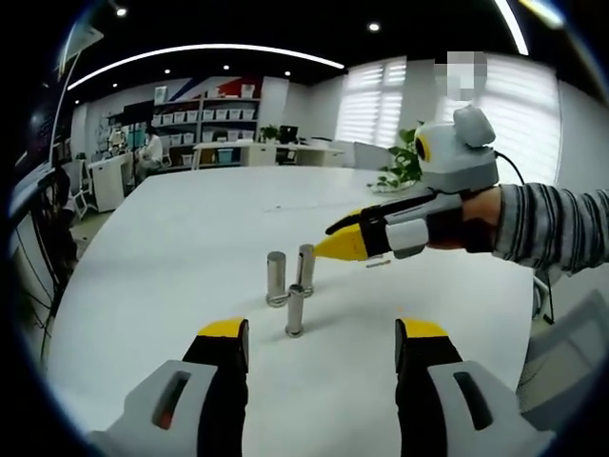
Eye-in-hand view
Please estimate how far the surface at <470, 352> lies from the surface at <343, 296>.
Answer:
A straight line from the surface at <470, 352> to the surface at <343, 296> would be 0.19m long.
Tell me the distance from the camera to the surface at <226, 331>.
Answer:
The range from the camera to the surface at <226, 331> is 0.08m.
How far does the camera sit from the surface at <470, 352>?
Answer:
The range from the camera to the surface at <470, 352> is 0.16m.
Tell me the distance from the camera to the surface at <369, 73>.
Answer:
Judging by eye, the surface at <369, 73> is 2.87m from the camera.
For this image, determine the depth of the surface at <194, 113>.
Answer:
From where the picture was taken, the surface at <194, 113> is about 3.39m away.
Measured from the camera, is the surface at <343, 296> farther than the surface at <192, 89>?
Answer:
No.
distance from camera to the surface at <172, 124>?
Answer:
The surface at <172, 124> sits 3.22m from the camera.
